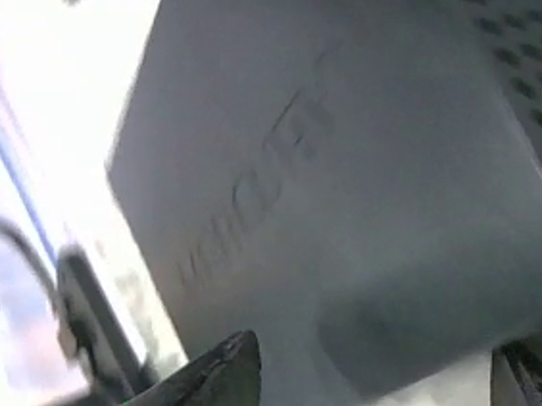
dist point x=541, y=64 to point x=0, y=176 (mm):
462
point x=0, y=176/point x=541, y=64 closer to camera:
point x=541, y=64
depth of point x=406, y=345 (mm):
130
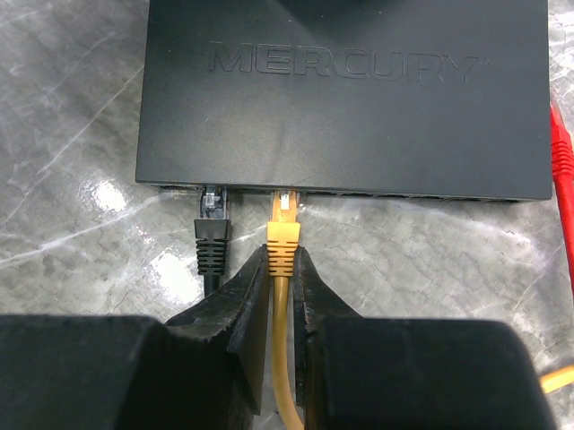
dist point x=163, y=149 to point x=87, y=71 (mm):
66
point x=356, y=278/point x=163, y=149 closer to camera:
point x=163, y=149
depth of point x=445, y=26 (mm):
138
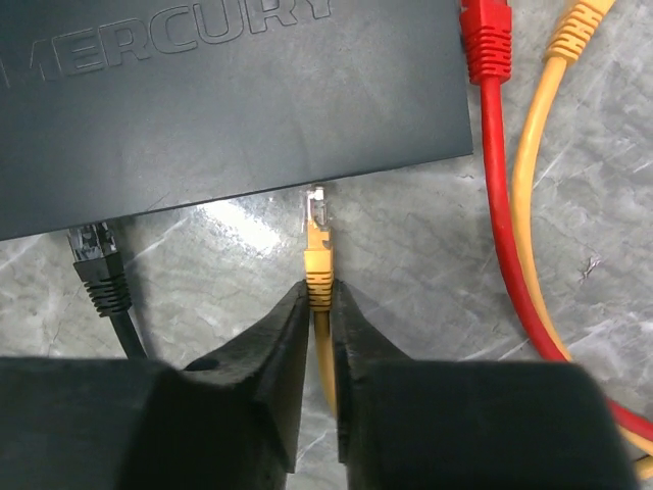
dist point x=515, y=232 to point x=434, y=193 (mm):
30
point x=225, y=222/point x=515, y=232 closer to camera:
point x=515, y=232
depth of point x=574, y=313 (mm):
147
